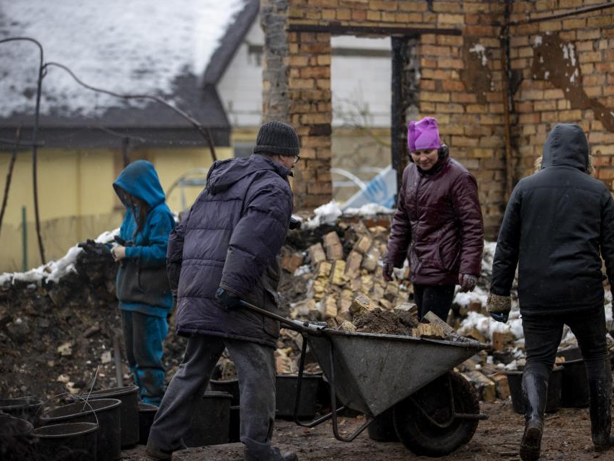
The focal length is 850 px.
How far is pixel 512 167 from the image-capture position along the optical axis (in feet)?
28.4

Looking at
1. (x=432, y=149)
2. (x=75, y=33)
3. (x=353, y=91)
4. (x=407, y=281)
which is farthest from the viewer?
(x=353, y=91)

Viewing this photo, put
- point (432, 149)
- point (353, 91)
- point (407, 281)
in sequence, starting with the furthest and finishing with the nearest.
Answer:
point (353, 91), point (407, 281), point (432, 149)

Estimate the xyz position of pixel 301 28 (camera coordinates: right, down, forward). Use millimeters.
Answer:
(-49, -1971, 8259)

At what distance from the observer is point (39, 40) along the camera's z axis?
2045 cm

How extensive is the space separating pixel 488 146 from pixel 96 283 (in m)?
4.13

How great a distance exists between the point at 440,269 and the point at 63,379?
11.7 feet

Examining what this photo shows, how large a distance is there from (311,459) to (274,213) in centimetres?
164

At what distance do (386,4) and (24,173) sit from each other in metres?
11.9

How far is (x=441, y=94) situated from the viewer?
27.9 feet

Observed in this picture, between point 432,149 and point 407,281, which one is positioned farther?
point 407,281

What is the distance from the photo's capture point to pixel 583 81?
8.09 metres

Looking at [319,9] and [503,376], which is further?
[319,9]

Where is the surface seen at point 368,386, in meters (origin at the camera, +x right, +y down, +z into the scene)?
(0.34, 0.86, 4.68)

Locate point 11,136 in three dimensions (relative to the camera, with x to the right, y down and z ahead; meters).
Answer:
(-5.97, -1.90, 17.16)

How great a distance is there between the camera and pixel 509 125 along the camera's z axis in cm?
867

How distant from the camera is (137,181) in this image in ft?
19.4

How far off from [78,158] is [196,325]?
15.2 meters

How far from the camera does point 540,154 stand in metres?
8.42

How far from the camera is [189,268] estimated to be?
451cm

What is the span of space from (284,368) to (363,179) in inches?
709

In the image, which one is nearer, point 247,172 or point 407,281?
point 247,172

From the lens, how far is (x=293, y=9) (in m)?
8.27
